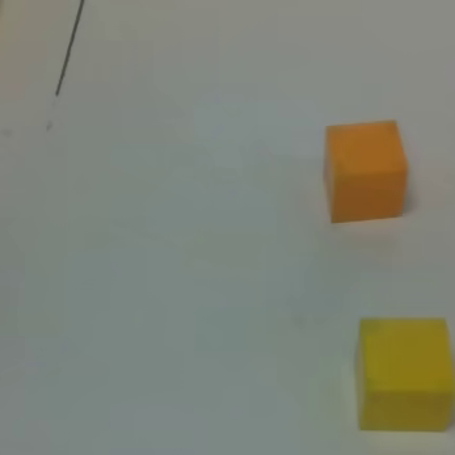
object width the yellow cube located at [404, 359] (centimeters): 4
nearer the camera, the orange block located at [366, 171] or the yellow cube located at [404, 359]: yellow cube
